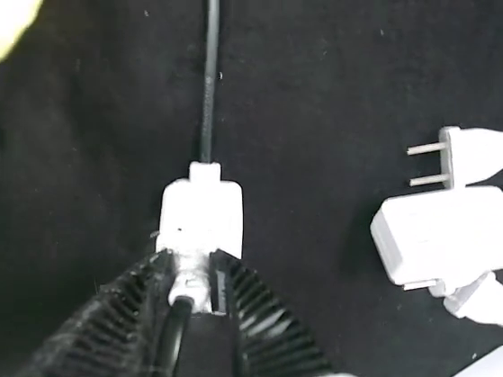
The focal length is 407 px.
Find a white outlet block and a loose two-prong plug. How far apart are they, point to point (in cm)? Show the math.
White outlet block: pixel (427, 236), depth ~ 13.8 cm
Loose two-prong plug: pixel (465, 153), depth ~ 14.1 cm
Offset in the image plane ~ 3.2 cm
Depth offset = 14.1 - 13.8 = 0.3 cm
Straight-line distance = sqrt(offset in the image plane**2 + depth offset**2) = sqrt(3.2**2 + 0.3**2) = 3.2 cm
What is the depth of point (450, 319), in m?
0.18
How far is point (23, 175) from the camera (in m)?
0.15
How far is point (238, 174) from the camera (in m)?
0.15
